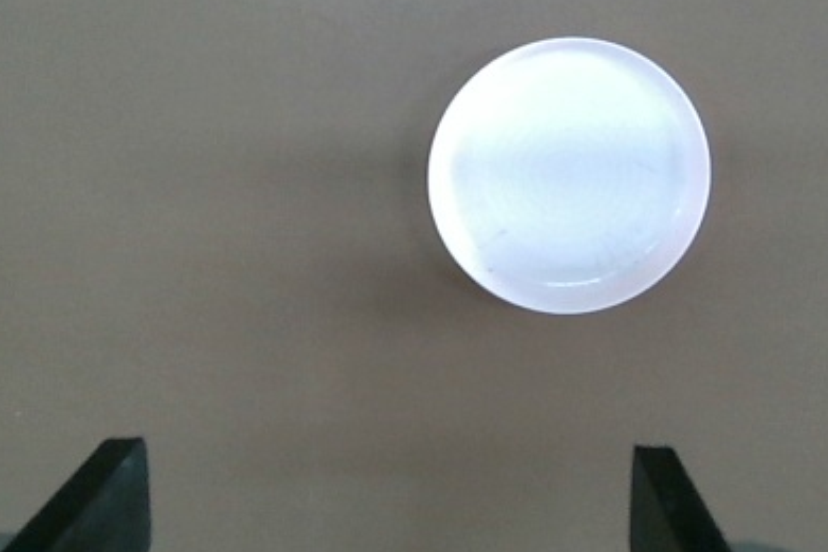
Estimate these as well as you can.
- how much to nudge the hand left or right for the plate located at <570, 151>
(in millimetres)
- 95 millimetres right
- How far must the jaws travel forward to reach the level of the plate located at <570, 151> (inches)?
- About 15.6 inches
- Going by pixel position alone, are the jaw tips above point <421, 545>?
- Yes
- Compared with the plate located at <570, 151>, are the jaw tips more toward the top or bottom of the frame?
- Bottom
